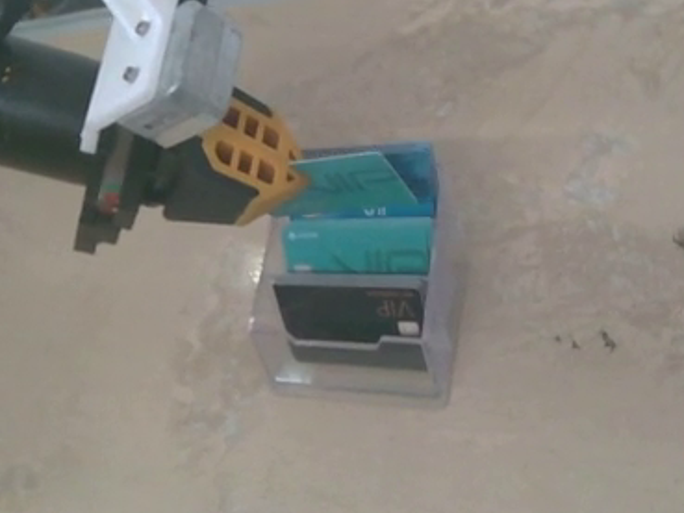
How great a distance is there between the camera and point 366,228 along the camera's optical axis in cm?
40.3

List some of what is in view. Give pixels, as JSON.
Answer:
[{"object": "clear stand", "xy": [358, 365]}]

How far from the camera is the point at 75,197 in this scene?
61.0 centimetres

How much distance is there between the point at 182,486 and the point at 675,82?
387 mm

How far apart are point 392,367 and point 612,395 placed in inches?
4.55

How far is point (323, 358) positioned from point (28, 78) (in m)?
0.215

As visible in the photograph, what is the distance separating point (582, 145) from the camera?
453 mm

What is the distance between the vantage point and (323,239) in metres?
0.413

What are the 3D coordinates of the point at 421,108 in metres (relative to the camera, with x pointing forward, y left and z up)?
(0.522, -0.057, 0.107)

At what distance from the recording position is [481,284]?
0.425 metres

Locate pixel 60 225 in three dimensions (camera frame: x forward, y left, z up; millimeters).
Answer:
(597, 232, 26)

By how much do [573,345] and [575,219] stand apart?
0.265 ft

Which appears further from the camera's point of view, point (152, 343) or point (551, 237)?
point (152, 343)

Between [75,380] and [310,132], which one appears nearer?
[75,380]

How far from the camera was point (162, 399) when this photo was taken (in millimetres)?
461

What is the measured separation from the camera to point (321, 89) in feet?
1.878

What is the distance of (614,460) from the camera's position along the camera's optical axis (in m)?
0.348

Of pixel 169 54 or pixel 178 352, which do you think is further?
pixel 178 352
